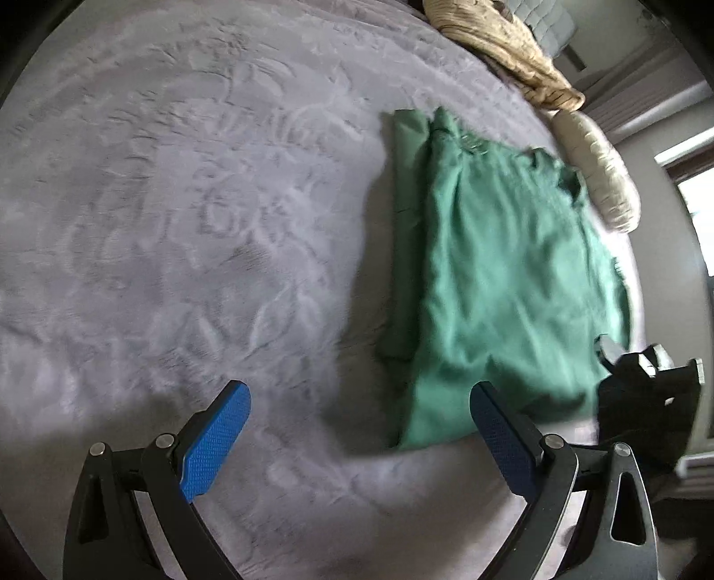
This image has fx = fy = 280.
Prompt: How far is the point at (359, 102) away from the point at (582, 271)? Measure in mm. Roughly is fine.
Response: From the point at (359, 102) to the point at (582, 271) it is 351 mm.

Prompt: Locate a grey embossed blanket with one point.
Response: (187, 232)

